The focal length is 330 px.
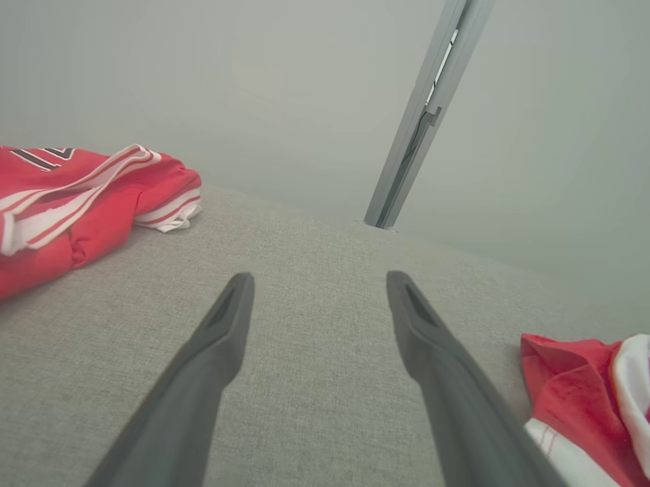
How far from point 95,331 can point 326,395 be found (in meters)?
0.14

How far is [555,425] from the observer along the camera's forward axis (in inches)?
7.28

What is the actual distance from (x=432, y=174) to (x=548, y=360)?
50.1cm

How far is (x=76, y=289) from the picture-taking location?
211mm

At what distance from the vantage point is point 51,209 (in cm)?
23.5

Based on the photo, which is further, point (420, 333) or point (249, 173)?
point (249, 173)

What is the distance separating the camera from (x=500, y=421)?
5.8 centimetres

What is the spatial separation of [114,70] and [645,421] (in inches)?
32.72

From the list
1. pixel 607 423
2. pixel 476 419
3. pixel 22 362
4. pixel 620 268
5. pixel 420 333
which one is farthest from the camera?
pixel 620 268

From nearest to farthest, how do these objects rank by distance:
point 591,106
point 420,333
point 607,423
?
point 420,333, point 607,423, point 591,106

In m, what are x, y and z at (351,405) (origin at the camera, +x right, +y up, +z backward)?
(0.016, -0.098, -0.195)

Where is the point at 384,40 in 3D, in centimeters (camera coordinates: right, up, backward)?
(10.0, 34.0, -56.4)

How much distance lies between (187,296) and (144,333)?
0.129 feet

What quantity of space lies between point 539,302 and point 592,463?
0.24 metres

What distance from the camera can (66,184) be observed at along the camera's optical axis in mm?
270

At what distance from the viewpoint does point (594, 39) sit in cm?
54.5

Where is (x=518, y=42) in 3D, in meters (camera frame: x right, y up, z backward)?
(0.324, 0.338, -0.558)

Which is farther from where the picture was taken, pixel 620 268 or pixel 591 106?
pixel 620 268

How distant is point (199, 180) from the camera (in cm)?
31.8

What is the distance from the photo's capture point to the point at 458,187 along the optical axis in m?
0.69

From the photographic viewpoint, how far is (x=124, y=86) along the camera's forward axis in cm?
62.0

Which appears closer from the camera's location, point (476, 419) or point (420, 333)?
point (476, 419)

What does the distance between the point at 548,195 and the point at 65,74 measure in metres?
0.97
